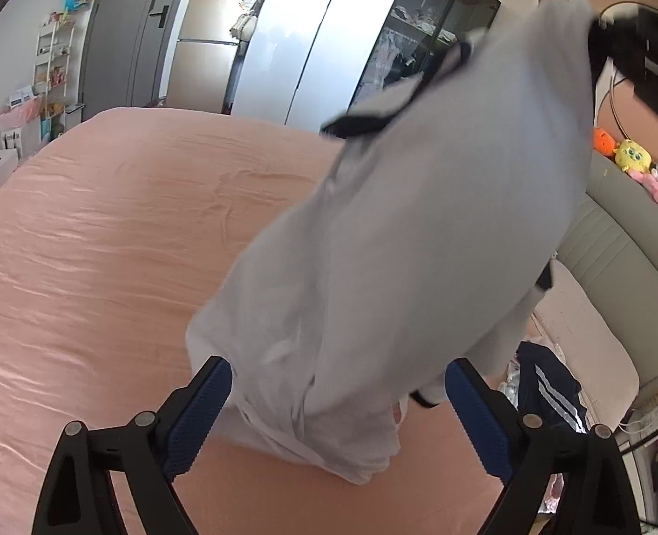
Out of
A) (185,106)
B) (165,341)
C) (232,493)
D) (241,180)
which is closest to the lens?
(232,493)

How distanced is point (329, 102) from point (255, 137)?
109.3cm

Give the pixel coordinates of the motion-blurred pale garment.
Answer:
[416, 221]

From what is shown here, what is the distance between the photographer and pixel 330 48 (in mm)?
1464

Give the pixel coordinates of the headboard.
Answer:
(621, 249)

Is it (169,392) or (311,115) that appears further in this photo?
(311,115)

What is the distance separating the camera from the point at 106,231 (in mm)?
401

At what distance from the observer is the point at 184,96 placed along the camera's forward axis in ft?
5.104

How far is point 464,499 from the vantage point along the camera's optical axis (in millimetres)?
254

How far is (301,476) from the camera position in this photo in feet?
0.812

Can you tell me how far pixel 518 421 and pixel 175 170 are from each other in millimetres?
757

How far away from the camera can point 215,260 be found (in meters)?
0.446

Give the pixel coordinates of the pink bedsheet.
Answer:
(85, 249)

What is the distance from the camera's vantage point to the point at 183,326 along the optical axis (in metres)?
0.338

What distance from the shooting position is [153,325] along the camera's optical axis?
321mm

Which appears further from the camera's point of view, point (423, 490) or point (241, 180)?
point (241, 180)

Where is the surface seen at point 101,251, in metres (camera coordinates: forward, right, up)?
(0.366, -0.377, 0.031)

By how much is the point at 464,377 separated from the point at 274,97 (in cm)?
200.4

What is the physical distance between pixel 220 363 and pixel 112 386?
0.268m

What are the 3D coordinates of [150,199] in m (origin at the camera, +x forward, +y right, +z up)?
(0.502, -0.370, 0.144)
